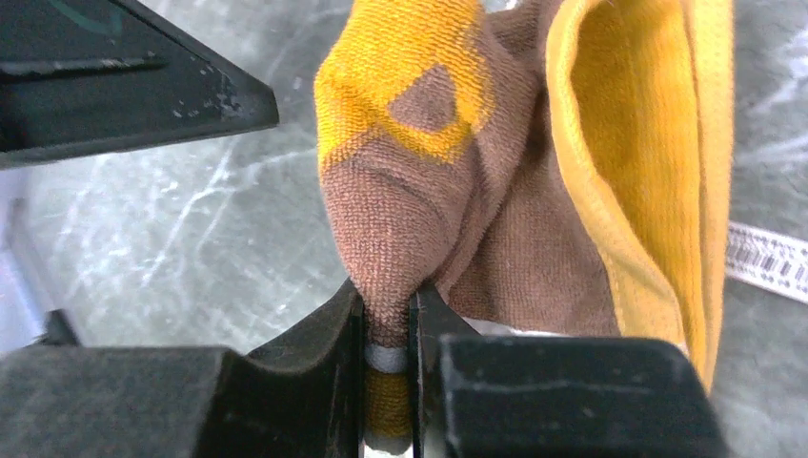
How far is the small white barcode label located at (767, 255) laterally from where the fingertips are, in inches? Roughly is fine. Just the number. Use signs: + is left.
-4
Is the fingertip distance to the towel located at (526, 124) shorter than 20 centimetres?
yes
